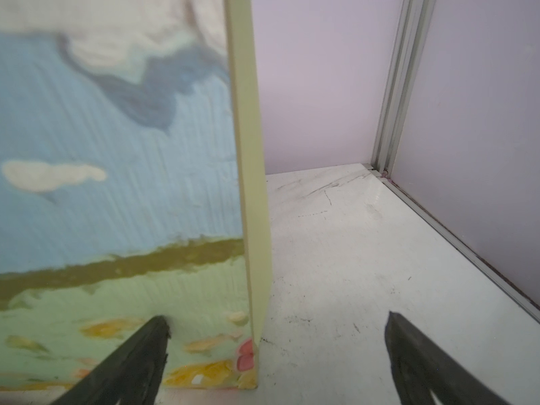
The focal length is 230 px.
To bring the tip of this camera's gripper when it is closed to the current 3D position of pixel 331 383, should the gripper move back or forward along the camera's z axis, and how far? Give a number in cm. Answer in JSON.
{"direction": "forward", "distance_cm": 7.3}

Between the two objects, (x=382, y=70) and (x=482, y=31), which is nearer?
(x=482, y=31)

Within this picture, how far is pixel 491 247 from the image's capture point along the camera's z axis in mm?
294

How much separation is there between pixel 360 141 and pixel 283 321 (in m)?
0.37

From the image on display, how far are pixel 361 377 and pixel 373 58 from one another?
414 millimetres

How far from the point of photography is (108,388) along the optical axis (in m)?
0.07

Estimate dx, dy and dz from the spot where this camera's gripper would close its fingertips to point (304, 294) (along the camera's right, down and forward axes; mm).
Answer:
(34, 36, 129)

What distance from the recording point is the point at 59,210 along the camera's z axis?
72 mm

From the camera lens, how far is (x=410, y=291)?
0.732 ft

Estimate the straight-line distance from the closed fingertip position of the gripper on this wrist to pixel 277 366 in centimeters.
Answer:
10.8

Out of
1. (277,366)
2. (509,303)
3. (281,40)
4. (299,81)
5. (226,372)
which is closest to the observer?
(226,372)

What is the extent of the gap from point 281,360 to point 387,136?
0.40m

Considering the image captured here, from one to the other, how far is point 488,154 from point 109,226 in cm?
39.1

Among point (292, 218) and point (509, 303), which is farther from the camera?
point (292, 218)

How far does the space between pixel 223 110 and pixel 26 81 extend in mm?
47

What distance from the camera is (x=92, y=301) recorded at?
0.10 metres

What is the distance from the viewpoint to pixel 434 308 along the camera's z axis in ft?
0.69

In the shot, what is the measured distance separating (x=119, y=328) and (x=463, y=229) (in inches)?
16.32

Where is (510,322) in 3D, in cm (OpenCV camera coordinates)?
(20.8, 9.7, 19.7)

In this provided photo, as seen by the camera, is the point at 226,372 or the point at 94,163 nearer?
the point at 94,163

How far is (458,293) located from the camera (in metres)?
0.22

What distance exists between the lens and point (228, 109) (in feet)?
0.20

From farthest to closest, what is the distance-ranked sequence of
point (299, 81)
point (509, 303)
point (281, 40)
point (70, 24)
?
point (299, 81) > point (281, 40) > point (509, 303) > point (70, 24)

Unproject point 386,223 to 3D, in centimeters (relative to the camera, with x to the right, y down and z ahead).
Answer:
(15.4, 2.6, 29.9)

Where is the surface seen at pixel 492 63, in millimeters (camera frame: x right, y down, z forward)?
(263, -154, 260)

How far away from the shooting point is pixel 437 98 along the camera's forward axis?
33.6 cm

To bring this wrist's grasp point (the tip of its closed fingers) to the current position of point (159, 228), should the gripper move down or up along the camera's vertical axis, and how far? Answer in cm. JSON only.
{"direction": "up", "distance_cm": 4.0}
